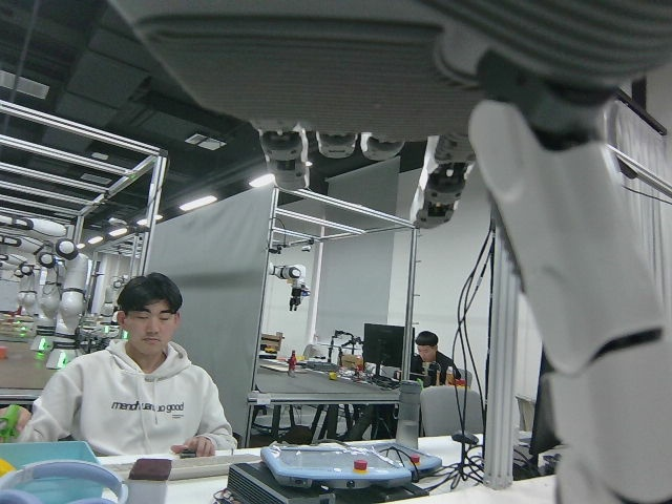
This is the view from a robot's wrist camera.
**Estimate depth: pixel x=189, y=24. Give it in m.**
0.079 m

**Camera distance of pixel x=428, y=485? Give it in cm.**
123.5 cm

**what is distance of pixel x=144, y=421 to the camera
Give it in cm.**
150.0 cm

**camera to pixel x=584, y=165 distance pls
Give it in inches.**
2.8 in

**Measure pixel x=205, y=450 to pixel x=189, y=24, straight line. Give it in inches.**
55.3 in

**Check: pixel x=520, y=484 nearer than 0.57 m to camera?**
No

